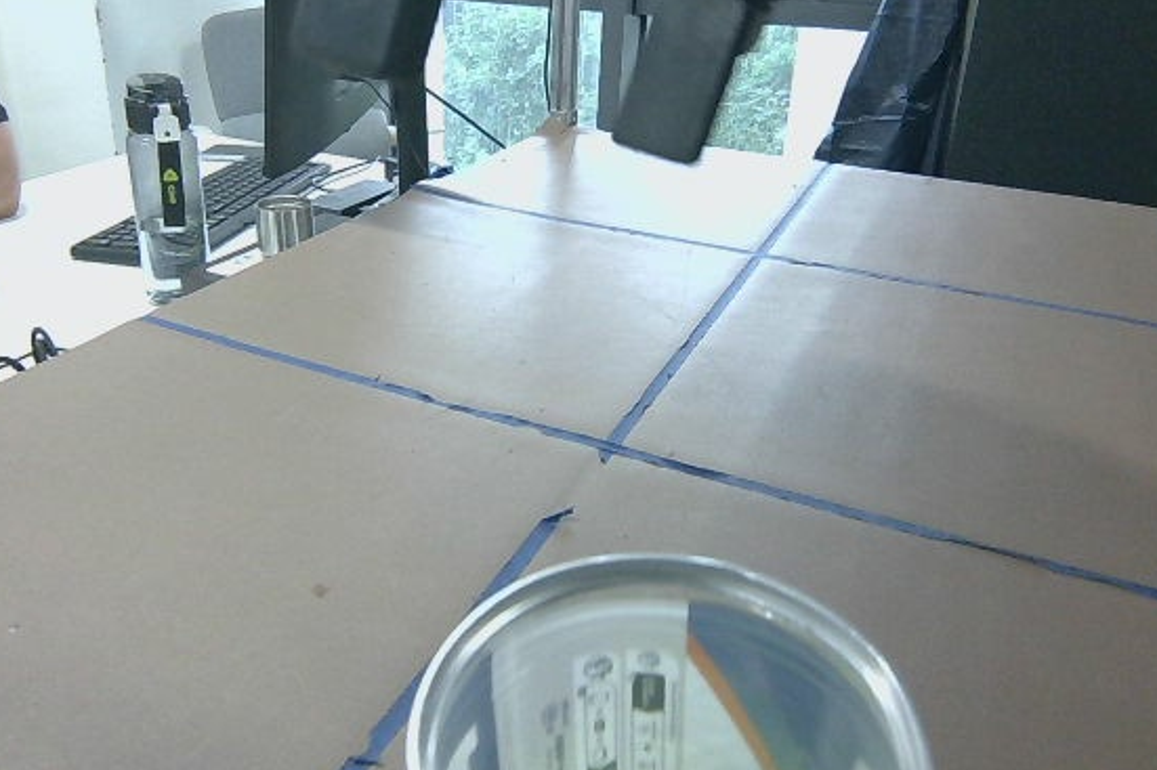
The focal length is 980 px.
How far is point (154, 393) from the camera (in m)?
0.666
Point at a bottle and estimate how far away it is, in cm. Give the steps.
Position in the image: (160, 143)
Endpoints: (133, 190), (200, 182)
Apparent span = sqrt((200 - 133)**2 + (190 - 182)**2) = 67 px
Actual span ~ 6.4 cm
Distance from the camera = focal length * actual span / apparent span = 980 * 6.4 / 67 = 93.6 cm
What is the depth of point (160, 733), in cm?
40.1
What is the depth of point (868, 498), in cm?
57.7
